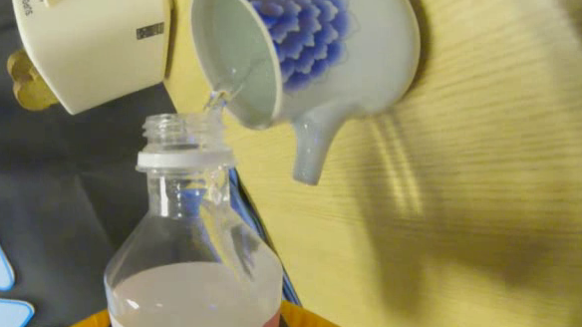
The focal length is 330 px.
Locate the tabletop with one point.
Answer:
(495, 103)

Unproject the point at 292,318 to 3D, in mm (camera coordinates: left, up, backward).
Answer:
(-5, -72, -119)

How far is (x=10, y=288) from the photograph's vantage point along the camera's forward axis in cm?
31.4

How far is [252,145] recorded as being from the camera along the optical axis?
1.013 ft

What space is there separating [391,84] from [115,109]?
44.7 centimetres

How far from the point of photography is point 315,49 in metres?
0.090

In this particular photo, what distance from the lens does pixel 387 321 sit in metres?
0.216

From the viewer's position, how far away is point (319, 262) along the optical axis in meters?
0.276

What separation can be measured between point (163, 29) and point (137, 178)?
26.4 cm

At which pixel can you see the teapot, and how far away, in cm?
(306, 38), 8.7 cm

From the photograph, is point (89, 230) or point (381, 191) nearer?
point (381, 191)

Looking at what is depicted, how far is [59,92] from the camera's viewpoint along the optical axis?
0.277 m

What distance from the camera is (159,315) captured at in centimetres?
8.0

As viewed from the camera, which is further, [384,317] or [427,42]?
[384,317]

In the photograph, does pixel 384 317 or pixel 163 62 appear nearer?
pixel 384 317

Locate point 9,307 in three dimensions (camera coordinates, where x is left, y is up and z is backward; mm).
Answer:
(421, -273, -307)

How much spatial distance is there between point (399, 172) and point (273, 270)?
9.4 centimetres

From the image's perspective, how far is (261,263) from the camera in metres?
0.102

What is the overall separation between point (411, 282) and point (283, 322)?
0.348 feet

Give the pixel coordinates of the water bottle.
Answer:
(193,302)

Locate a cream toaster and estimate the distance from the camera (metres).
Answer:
[92, 31], 0.227 metres
